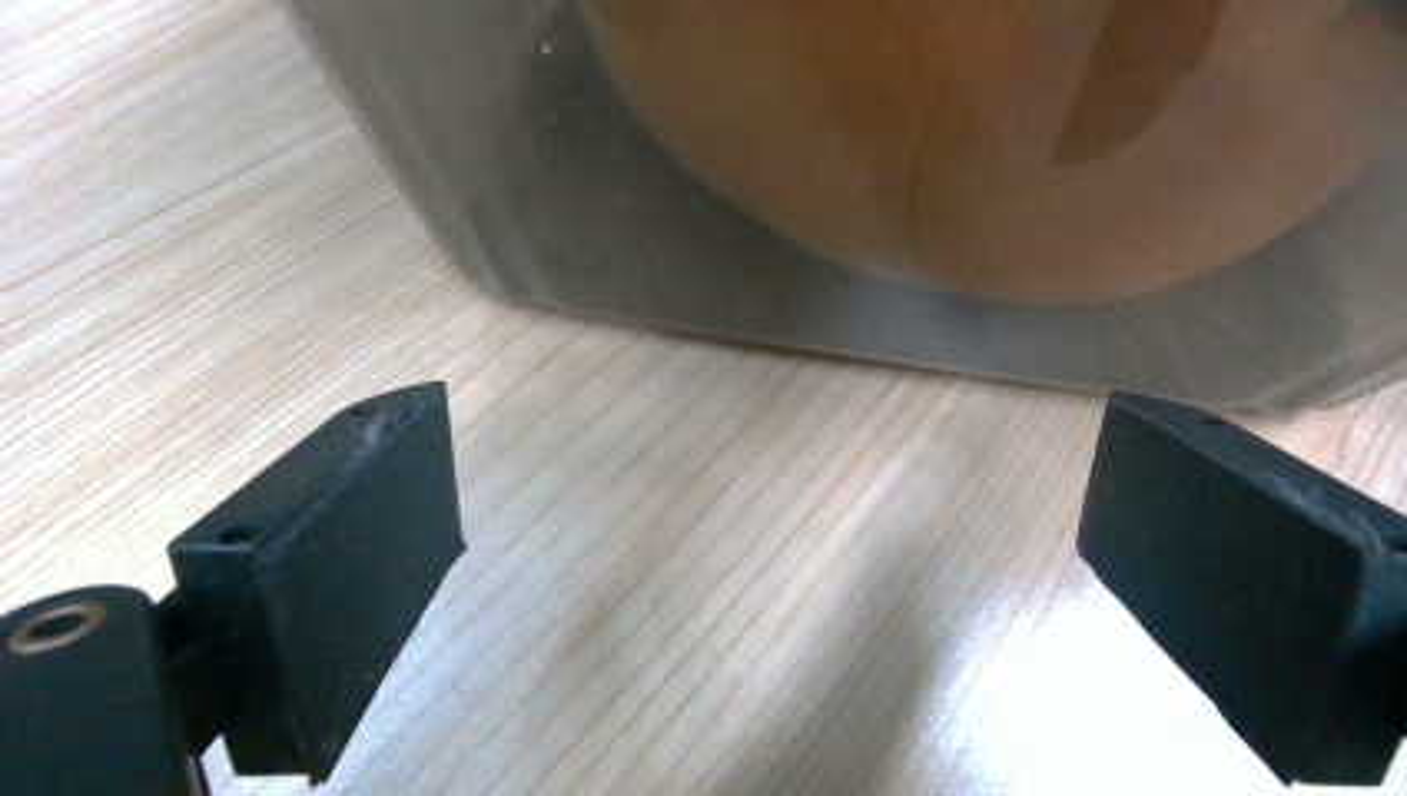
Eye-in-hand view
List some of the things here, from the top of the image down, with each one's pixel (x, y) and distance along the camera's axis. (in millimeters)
- brown round object: [1033, 150], 91 mm
- clear plastic container: [1186, 200], 92 mm

